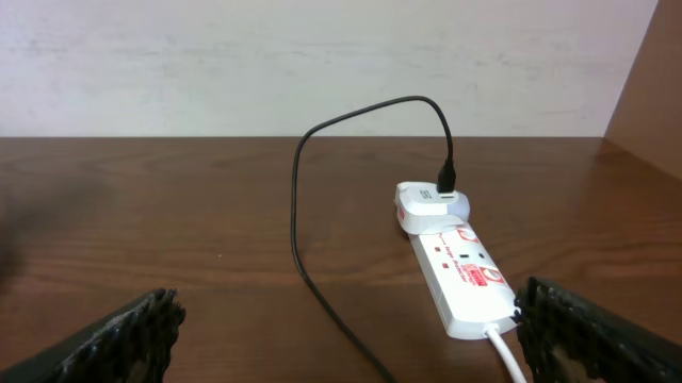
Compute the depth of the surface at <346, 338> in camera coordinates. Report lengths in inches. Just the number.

10.6

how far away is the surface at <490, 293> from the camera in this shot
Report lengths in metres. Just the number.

0.280

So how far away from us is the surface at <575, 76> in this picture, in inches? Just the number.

23.3

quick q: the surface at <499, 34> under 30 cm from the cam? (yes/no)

no

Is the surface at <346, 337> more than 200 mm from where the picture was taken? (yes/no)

yes

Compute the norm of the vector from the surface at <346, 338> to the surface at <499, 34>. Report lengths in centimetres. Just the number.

52.4

